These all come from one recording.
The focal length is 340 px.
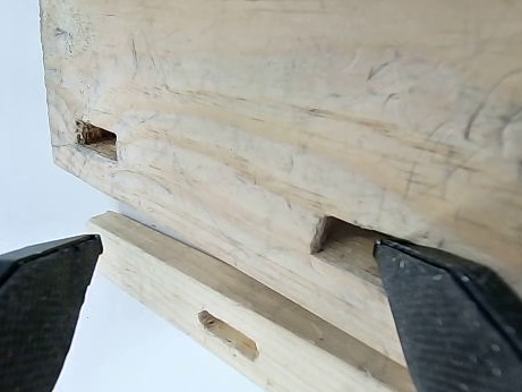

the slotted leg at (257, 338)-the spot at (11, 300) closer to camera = spot at (11, 300)
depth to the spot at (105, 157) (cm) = 15
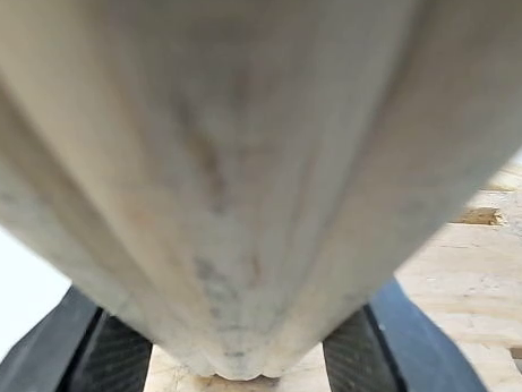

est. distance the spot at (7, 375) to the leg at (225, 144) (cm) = 5
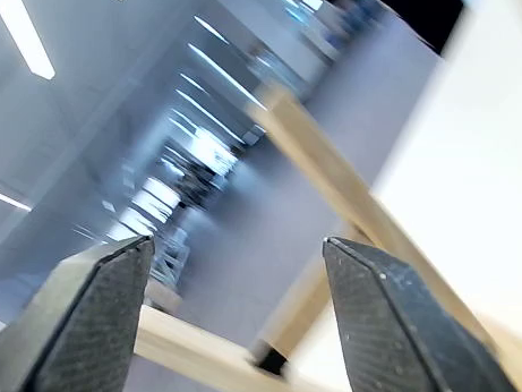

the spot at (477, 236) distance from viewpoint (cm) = 34
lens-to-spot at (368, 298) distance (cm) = 7
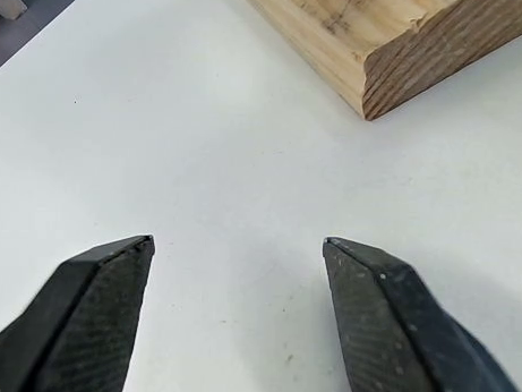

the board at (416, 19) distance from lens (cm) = 12
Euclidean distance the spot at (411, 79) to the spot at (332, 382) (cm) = 11
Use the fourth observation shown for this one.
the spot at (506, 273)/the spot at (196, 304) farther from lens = spot at (196, 304)
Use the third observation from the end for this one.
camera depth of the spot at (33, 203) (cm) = 4
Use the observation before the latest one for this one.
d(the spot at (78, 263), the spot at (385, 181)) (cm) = 55
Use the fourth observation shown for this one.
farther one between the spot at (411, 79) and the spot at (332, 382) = spot at (411, 79)
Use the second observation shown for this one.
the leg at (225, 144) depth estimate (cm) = 3
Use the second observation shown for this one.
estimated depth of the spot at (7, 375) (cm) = 5
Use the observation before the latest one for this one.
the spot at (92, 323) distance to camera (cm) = 6
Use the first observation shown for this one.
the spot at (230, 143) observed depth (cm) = 11
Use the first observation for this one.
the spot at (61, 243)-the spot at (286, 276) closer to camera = spot at (61, 243)
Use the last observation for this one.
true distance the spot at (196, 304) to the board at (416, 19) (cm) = 12
